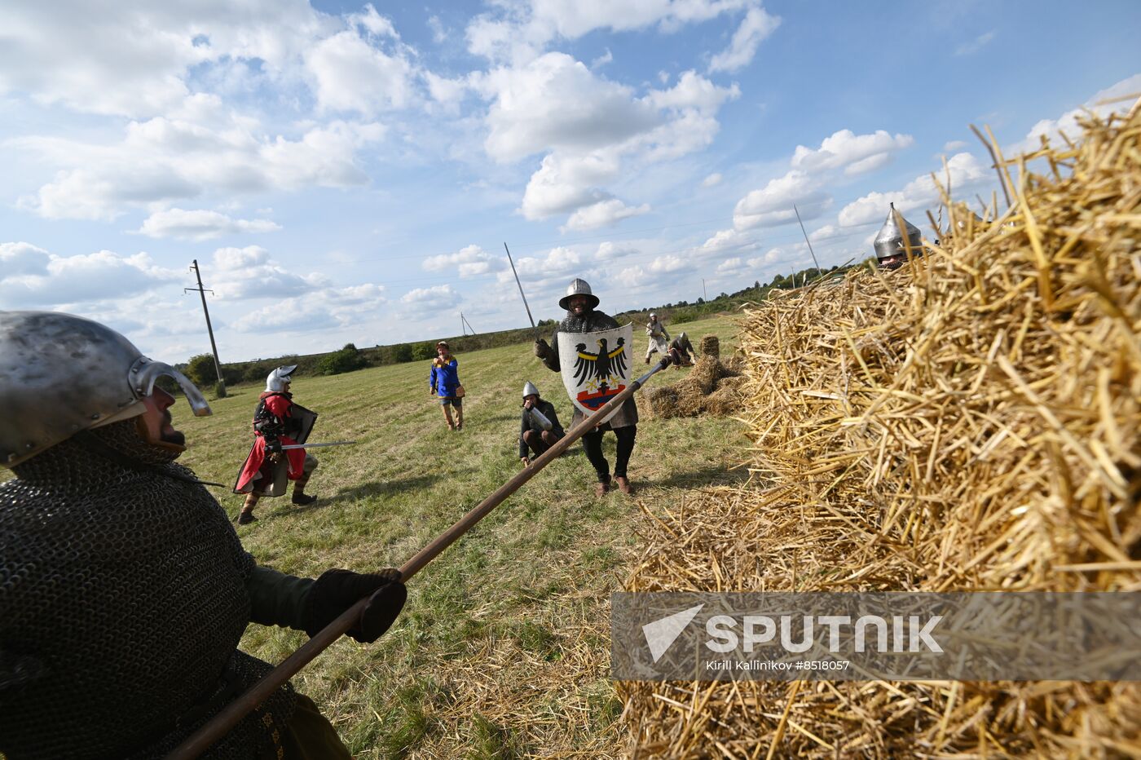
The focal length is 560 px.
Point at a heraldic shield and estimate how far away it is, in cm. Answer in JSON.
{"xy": [596, 366], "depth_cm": 415.9}
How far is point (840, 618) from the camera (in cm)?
169.4
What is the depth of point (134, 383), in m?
1.771
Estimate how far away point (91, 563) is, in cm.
163.5
